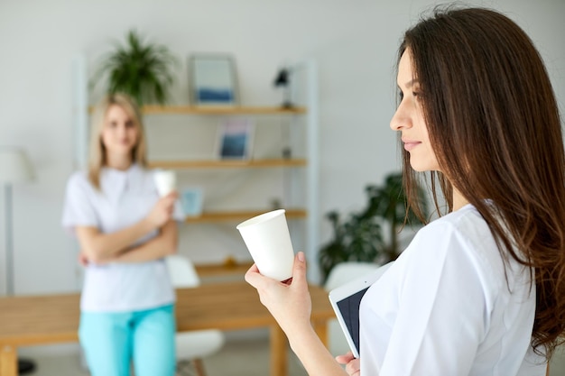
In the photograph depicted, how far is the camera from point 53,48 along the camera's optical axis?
483 cm

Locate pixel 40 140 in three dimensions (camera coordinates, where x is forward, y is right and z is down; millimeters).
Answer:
(4852, -1722, -340)

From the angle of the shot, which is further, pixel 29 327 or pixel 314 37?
pixel 314 37

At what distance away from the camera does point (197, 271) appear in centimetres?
498

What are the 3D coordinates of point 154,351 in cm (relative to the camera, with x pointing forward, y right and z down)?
(253, -47, 60)

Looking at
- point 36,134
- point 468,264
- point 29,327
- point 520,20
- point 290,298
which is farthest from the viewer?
point 520,20

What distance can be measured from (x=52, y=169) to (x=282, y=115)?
69.3 inches

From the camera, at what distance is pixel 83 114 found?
4.62m

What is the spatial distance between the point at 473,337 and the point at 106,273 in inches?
75.8

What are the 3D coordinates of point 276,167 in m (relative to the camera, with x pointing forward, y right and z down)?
(5.37, -0.05, -0.16)

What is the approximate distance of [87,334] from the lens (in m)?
2.51

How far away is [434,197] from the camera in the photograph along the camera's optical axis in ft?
4.21

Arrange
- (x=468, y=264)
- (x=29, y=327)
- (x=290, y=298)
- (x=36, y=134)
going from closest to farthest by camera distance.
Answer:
(x=468, y=264), (x=290, y=298), (x=29, y=327), (x=36, y=134)

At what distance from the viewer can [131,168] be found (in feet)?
9.16

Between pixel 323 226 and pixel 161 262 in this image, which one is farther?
pixel 323 226

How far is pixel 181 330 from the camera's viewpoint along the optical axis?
8.77ft

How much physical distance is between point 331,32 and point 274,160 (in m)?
1.18

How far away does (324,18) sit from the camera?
537 cm

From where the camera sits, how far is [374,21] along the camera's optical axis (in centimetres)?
549

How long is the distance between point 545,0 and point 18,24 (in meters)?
4.32

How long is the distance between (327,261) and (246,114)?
52.1 inches

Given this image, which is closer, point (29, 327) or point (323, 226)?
point (29, 327)

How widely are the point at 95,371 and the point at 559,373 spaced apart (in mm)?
2325
